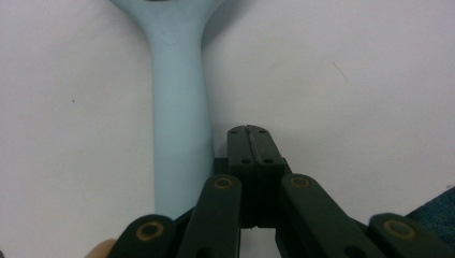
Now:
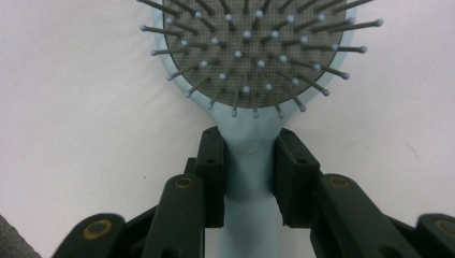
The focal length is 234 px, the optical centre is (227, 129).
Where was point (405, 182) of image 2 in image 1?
[336, 105]
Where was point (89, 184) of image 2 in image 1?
[18, 108]
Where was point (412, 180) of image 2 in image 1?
[344, 103]
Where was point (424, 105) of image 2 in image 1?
[345, 25]
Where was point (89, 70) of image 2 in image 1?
out of view
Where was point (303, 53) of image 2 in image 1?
out of view
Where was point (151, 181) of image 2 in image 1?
[80, 104]
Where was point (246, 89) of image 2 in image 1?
out of view
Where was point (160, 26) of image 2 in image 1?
out of view
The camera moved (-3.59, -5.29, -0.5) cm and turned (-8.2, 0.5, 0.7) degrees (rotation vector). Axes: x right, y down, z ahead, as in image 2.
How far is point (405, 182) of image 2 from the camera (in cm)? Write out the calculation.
In image 1: (336, 105)
Lens distortion: small
With the camera's turn undone = (336, 105) rotated by (8.2, -0.5, -0.7) degrees = (336, 69)
Parallax in y = 69 - 182 = -113 px
Pixels from centre = 69 - 129 = -60 px
Depth = (focal length * move down - pixels from centre * move ahead) / parallax = (234 * (-5.29) - (-60) * (-0.5)) / (-113) = (-1237.86 - 30) / (-113) = -1267.86 / (-113) = 11.2 cm
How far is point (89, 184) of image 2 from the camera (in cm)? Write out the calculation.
In image 1: (18, 108)
Lens distortion: small
With the camera's turn undone = (18, 108) rotated by (8.2, -0.5, -0.7) degrees = (9, 76)
Parallax in y = 76 - 184 = -108 px
Pixels from centre = 76 - 129 = -53 px
Depth = (focal length * move down - pixels from centre * move ahead) / parallax = (234 * (-5.29) - (-53) * (-0.5)) / (-108) = (-1237.86 - 26.5) / (-108) = -1264.36 / (-108) = 11.7 cm
